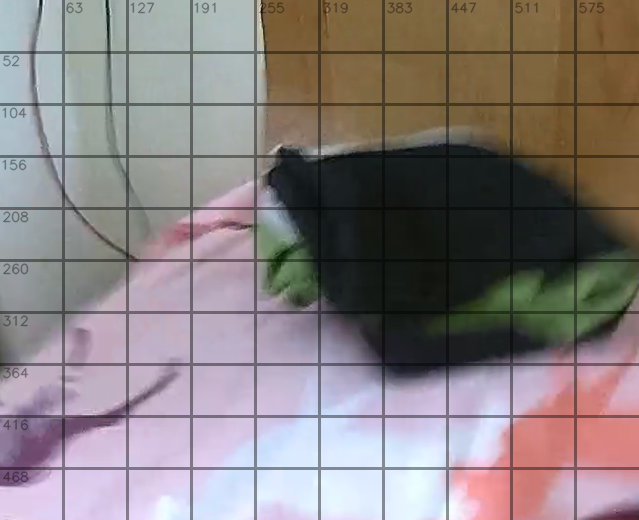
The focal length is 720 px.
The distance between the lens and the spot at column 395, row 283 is 0.36 m.
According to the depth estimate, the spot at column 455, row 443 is 0.30 m from the camera.
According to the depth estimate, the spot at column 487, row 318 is 0.36 m from the camera.
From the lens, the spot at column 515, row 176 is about 0.43 m away.
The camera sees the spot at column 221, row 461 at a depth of 0.30 m.
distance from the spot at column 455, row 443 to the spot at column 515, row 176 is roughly 0.19 m
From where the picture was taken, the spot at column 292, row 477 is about 0.29 m away.
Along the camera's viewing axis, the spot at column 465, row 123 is 0.53 m out.
